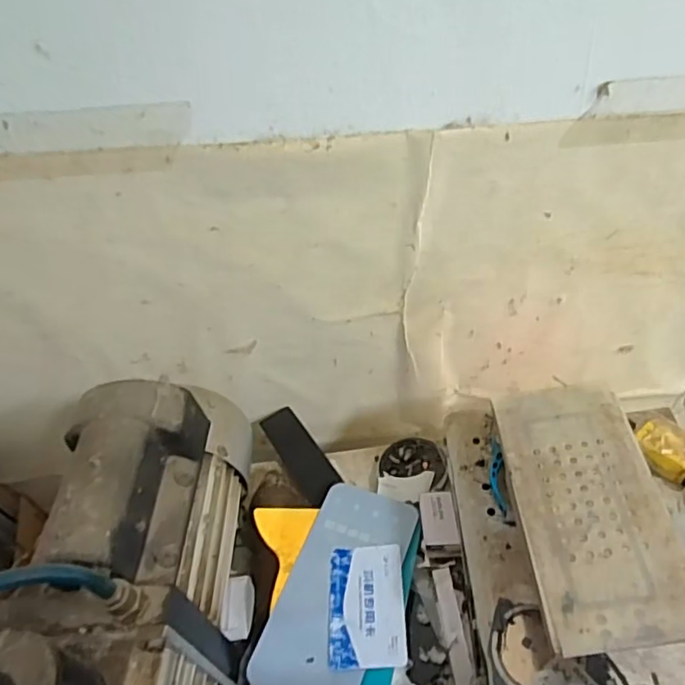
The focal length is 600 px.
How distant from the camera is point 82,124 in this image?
1.375 feet

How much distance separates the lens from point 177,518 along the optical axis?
15.16 inches

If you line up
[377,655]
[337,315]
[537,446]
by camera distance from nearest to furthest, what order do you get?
[537,446] < [377,655] < [337,315]

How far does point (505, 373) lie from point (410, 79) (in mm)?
290

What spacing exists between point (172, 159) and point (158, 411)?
0.578 ft

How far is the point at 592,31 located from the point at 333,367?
33.9 centimetres

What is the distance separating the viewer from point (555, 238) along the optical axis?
46.7 cm

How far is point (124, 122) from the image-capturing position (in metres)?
0.419

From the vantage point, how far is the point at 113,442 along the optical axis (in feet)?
1.238

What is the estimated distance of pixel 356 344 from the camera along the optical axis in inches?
21.63

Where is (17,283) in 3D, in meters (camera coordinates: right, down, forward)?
(-0.261, -0.047, 0.512)

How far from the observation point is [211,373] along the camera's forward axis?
0.566 m

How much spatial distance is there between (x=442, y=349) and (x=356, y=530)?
18.2 centimetres

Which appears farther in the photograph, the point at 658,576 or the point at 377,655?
the point at 377,655

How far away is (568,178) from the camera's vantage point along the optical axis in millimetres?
430

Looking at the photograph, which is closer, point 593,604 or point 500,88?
point 593,604

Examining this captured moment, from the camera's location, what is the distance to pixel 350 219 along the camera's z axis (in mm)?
457

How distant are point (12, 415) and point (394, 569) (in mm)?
419

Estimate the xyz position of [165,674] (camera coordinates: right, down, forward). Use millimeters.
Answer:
(-95, 179, 325)

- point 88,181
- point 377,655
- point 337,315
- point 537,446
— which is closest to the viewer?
point 537,446

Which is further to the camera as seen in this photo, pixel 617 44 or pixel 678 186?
pixel 678 186

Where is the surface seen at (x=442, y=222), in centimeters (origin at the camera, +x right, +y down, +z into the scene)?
(7.8, -9.3, 46.0)

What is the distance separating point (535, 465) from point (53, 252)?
392mm
